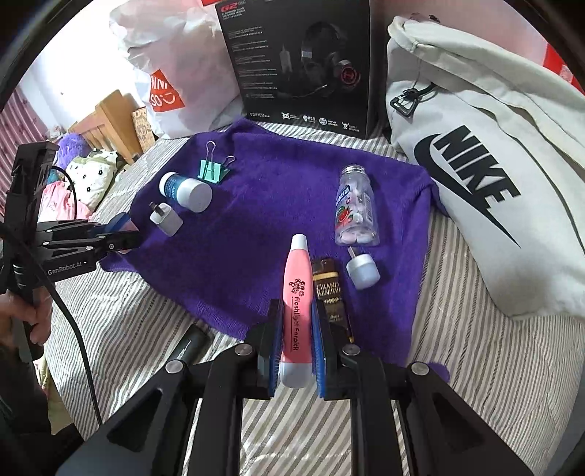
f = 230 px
How much greater is the camera distance to the spot at (278,70) than to the spot at (256,293)?
(a) 4.5 centimetres (b) 1.1 centimetres (c) 2.9 centimetres (d) 1.8 centimetres
=> a
State how much farther from the camera the spot at (386,199) is than the spot at (426,234).
(a) 5.5 centimetres (b) 19.8 centimetres (c) 10.4 centimetres
=> a
Estimate the distance from the camera to the spot at (427,96).
(a) 25.8 centimetres (b) 38.9 centimetres (c) 11.4 centimetres (d) 17.2 centimetres
=> d
What's the camera depth reading for the spot at (426,293)?
(a) 17.7 centimetres (b) 27.8 centimetres
=> a
